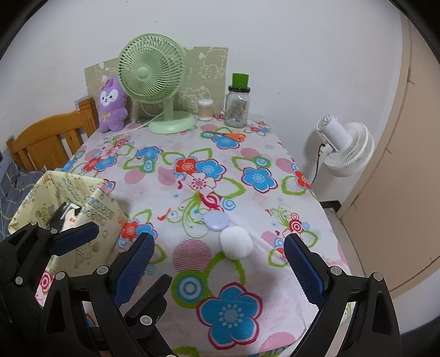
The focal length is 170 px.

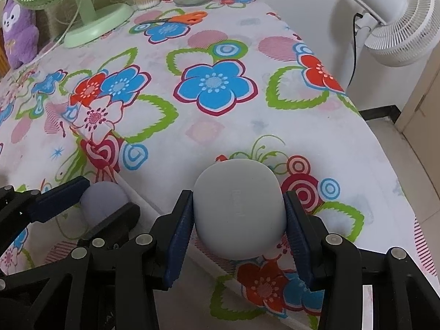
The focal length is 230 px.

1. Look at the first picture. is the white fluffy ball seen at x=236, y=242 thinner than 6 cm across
yes
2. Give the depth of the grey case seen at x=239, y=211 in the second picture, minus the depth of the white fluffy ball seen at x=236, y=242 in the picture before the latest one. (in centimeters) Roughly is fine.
-13
